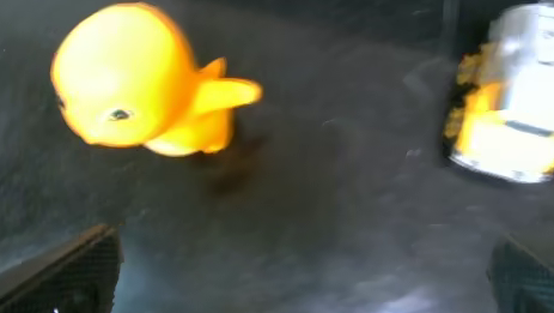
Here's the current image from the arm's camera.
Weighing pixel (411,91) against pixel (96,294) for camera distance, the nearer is pixel (96,294).
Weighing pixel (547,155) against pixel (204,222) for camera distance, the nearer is pixel (547,155).
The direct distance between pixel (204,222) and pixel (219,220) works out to 0.5 inches.
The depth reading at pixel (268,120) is 11.8 inches.
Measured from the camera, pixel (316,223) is 10.9 inches away.
